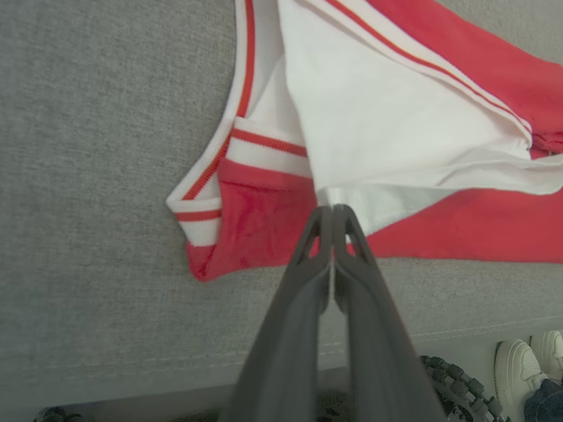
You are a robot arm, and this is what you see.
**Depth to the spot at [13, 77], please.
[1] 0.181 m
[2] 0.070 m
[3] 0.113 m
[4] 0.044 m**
[3]

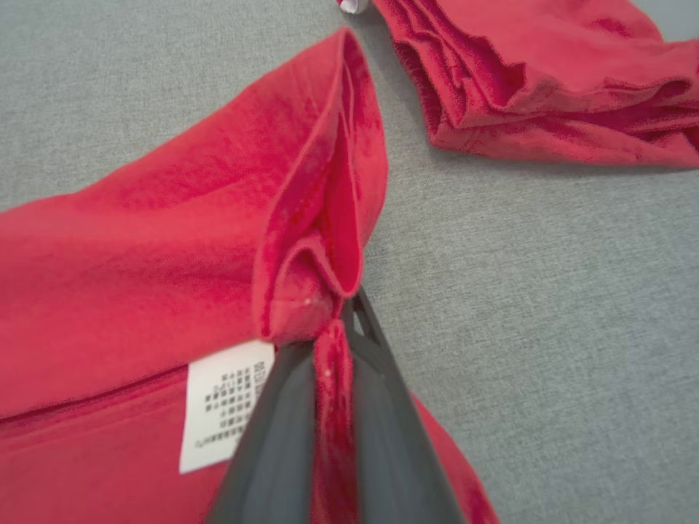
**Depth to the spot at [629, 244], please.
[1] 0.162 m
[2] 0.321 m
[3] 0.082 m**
[1]

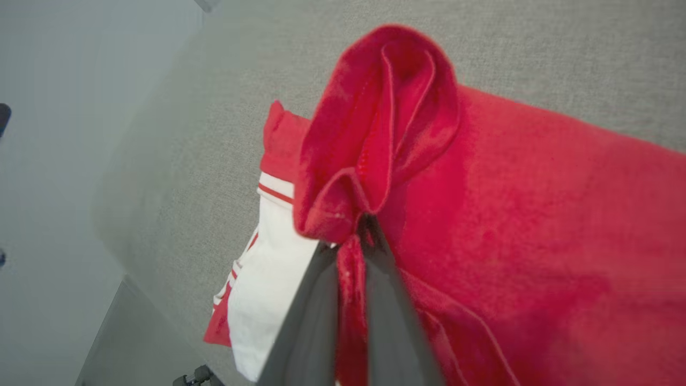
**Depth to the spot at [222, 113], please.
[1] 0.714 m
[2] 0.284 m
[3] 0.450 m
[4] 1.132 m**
[2]

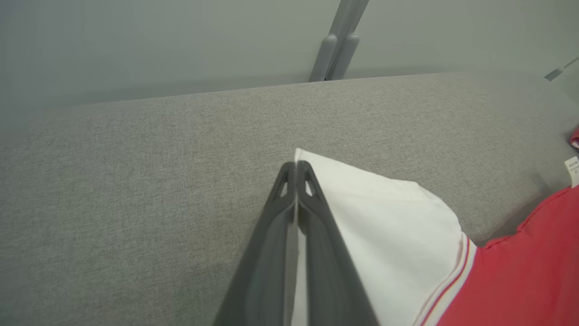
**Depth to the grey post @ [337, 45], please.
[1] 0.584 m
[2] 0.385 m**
[1]

